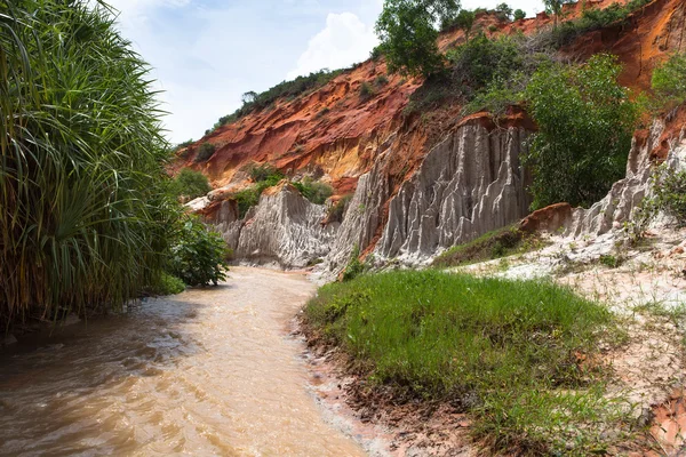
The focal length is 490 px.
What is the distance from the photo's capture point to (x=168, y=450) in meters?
3.97

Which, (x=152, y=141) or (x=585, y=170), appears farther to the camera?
(x=585, y=170)

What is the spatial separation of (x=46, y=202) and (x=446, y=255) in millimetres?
11987

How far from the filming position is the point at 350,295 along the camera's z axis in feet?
28.8

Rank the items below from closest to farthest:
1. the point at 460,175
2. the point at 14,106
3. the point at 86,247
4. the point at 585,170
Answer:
the point at 14,106
the point at 86,247
the point at 585,170
the point at 460,175

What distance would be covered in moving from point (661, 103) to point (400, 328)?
13.0 m

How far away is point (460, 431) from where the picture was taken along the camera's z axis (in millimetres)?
4078

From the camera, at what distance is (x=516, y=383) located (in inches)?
167

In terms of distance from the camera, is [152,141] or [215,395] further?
[152,141]

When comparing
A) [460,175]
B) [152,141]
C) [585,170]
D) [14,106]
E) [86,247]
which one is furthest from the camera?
[460,175]

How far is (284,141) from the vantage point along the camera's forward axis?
53.1 m

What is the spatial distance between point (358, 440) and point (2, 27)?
15.6 ft

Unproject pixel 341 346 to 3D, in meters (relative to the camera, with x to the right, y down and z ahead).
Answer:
(-0.02, 1.71, 7.06)

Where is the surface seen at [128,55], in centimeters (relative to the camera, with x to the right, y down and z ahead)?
(-377, -305, 859)

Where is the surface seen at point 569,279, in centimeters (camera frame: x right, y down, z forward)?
(369, 83, 793)

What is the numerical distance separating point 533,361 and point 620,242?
5.19 m

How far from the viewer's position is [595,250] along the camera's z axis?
29.8 feet

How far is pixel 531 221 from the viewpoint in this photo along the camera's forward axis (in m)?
12.8

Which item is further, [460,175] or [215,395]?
[460,175]

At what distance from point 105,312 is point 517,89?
17587mm

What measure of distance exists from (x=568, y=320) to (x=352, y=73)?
184ft

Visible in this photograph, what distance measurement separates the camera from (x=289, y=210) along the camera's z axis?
111 feet

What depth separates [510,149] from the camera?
17.6 m
